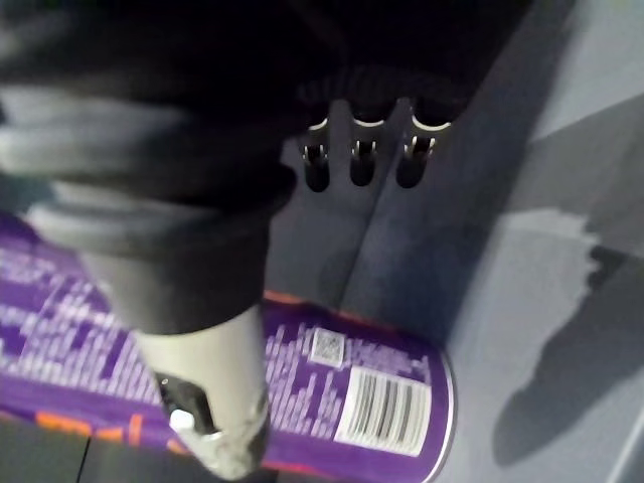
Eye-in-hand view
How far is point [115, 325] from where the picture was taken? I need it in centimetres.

9.4

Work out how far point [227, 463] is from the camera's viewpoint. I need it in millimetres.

83

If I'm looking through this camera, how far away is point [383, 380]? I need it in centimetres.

11.6

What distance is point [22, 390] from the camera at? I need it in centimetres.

8.8

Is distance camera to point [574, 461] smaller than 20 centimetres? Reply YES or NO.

YES.

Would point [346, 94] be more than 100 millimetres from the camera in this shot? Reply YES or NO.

NO.

